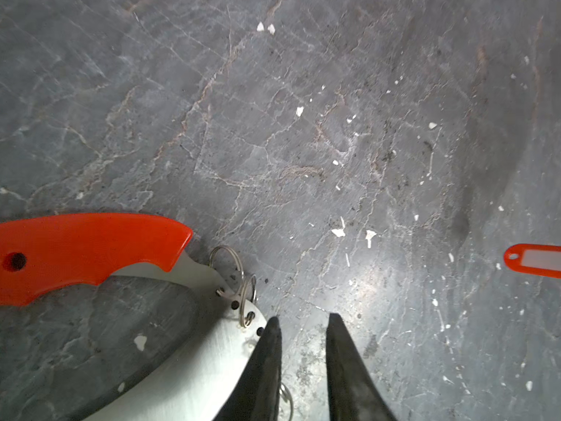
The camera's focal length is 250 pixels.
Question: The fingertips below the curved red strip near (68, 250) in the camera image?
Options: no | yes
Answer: yes

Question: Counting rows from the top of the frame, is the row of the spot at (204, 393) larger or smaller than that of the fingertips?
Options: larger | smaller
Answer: larger

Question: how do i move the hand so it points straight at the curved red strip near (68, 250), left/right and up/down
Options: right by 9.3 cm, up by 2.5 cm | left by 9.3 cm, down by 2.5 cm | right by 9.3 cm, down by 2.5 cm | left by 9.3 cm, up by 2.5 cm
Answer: left by 9.3 cm, up by 2.5 cm

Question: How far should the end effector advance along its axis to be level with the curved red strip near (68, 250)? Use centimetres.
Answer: 1.7 cm

